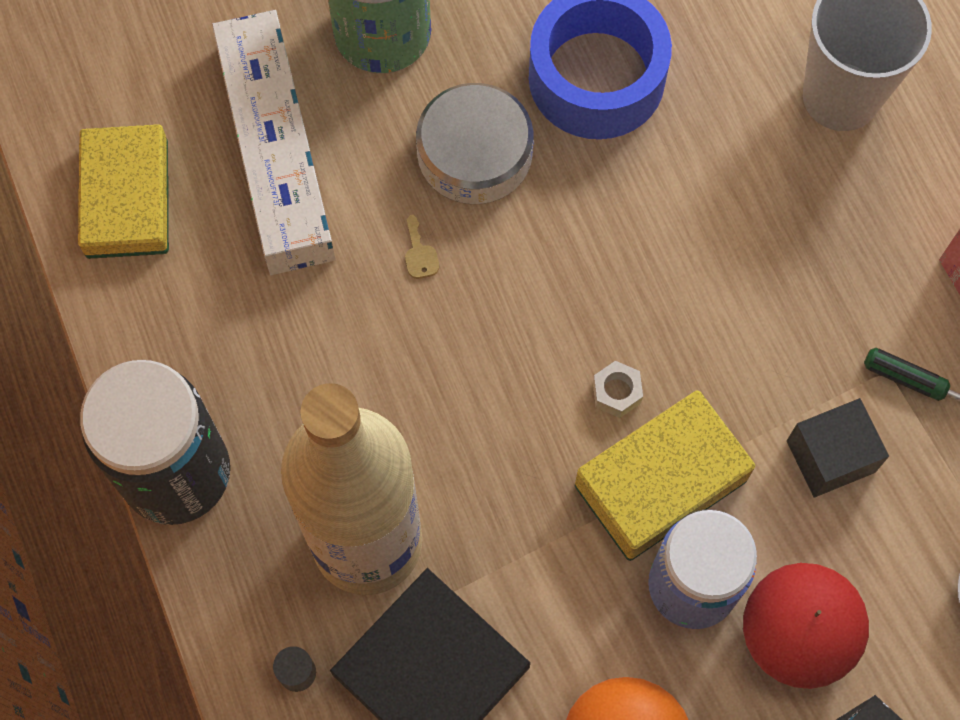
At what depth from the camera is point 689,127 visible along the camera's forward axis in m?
1.268

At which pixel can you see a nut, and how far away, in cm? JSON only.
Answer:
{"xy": [622, 375], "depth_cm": 119.4}

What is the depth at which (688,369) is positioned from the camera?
3.960 ft

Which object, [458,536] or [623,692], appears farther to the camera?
[458,536]

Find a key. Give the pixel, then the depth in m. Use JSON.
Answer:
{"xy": [420, 254], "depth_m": 1.232}

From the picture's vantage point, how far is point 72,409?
2.126 metres

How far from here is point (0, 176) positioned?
2.229 meters

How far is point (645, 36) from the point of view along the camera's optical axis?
49.45 inches

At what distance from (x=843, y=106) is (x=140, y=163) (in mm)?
507

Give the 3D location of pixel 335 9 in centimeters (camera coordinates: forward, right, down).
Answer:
(121.8, -10.3, -25.1)

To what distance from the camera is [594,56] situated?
4.224 ft

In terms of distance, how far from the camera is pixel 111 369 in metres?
1.061

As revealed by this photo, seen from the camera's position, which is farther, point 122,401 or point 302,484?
point 122,401

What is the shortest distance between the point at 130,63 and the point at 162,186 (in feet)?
0.395

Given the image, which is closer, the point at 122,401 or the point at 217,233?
the point at 122,401

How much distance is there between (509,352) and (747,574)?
253 mm

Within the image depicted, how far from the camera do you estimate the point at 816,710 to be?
112.9cm

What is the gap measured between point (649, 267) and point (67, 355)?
1121 millimetres

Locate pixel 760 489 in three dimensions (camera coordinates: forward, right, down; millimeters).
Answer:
(1177, 194, 89)
